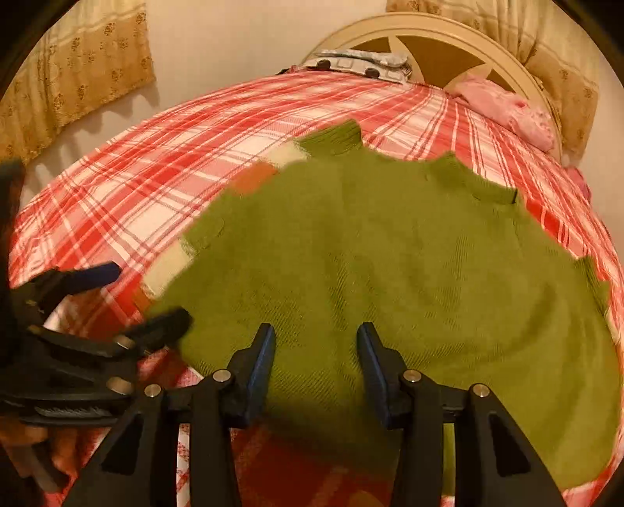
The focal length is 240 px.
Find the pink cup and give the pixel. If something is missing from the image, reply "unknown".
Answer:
unknown
